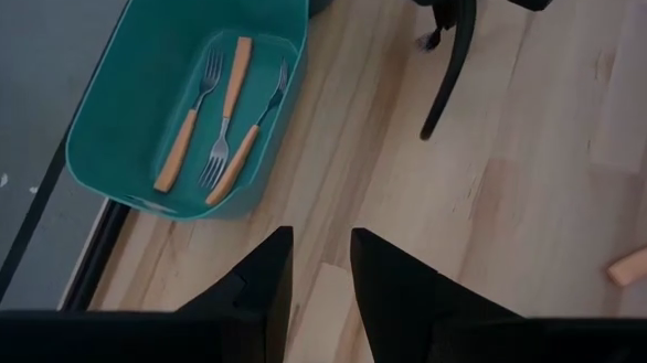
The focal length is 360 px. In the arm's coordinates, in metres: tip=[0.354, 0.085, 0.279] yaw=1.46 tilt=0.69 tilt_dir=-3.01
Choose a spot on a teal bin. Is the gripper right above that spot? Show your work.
Teal bin: at (181, 18)
Spot straight below the gripper: (362, 287)
Gap right in the picture ≈ -0.193 m
Gap up in the picture ≈ 0.312 m
Picture right, in the arm's axes = (cos(yaw), sin(yaw)) = (cos(1.46), sin(1.46)) = (0.111, 0.994)
Picture up, in the arm's axes = (-sin(yaw), cos(yaw)) = (-0.994, 0.111)
Move = gap right × picture right + gap up × picture up = -0.193 × (0.111, 0.994) + 0.312 × (-0.994, 0.111) = (-0.332, -0.157) m
New position = tip + move = (0.354, 0.085) + (-0.332, -0.157) = (0.022, -0.072) m
Length of the move = √((-0.332)² + (-0.157)²) = 0.367 m
Lined up (within 0.02 m)? 0.367 ≥ 0.02, so no
